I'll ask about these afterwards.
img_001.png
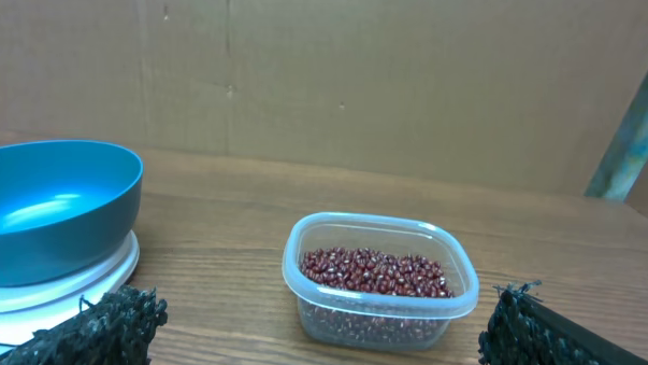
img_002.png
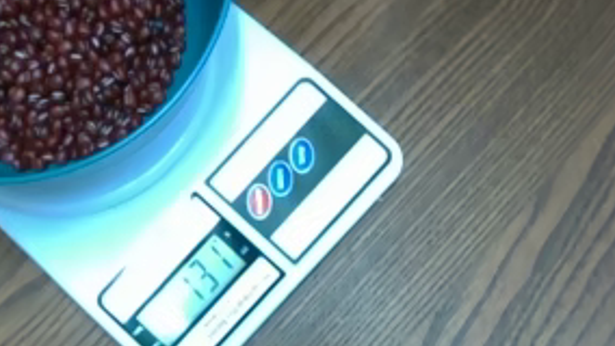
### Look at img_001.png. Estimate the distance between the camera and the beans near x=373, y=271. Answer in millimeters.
About 307 mm

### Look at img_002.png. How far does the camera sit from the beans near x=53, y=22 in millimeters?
About 299 mm

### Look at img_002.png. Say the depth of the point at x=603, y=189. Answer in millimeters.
About 354 mm

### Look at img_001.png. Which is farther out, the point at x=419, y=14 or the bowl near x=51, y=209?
The point at x=419, y=14

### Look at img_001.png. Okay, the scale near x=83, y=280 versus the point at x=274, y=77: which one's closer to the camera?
The scale near x=83, y=280

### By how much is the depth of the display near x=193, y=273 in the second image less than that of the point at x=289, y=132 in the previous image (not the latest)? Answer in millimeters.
299 mm

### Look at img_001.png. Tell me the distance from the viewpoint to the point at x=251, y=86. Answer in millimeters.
About 584 mm

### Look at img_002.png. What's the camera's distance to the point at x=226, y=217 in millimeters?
About 320 mm

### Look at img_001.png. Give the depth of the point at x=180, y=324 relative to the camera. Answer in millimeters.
About 298 mm

